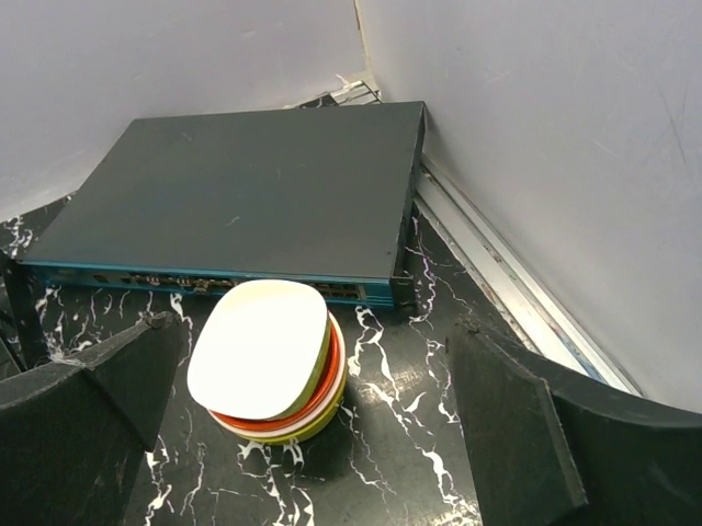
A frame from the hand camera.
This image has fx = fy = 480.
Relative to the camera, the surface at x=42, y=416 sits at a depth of 3 in.
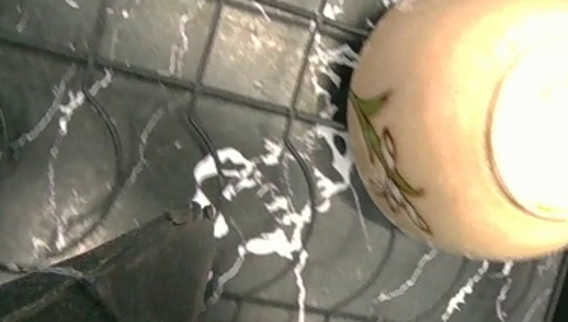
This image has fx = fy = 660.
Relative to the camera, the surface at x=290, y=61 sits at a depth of 11 in.
